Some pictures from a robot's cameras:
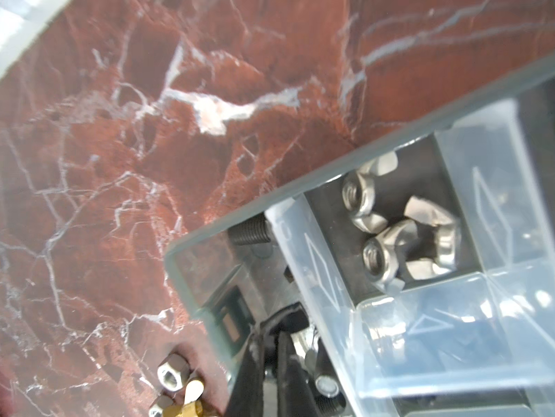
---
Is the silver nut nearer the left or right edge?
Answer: left
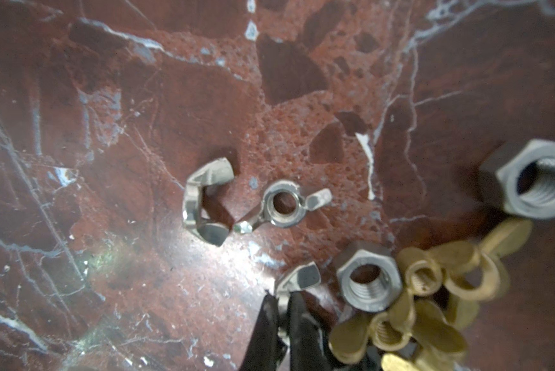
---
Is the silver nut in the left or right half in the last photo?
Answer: right
